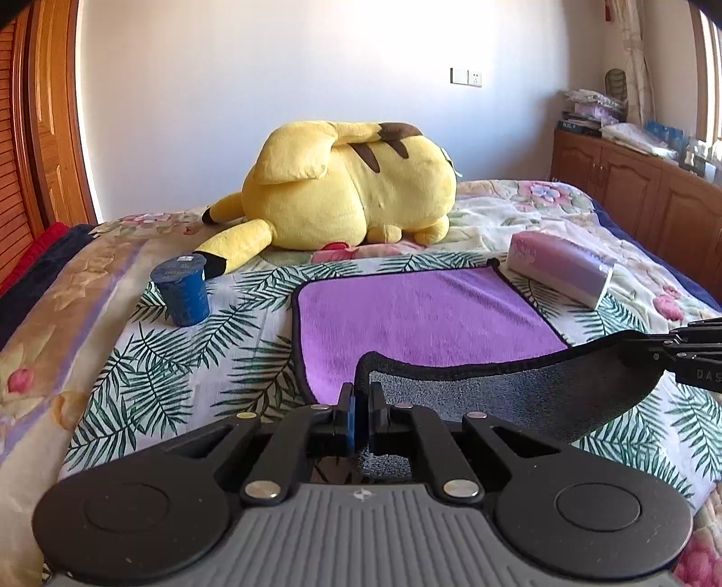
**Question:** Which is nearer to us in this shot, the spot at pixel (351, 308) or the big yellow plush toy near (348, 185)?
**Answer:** The spot at pixel (351, 308).

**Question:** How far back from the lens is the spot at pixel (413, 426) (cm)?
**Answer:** 9.3 centimetres.

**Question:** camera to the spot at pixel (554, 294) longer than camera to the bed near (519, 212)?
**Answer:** No.

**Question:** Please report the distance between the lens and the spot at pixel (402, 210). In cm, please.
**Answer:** 55.6 centimetres.

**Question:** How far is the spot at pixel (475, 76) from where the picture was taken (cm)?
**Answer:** 126.3 centimetres.

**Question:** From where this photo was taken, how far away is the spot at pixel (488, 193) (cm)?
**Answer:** 83.3 centimetres.

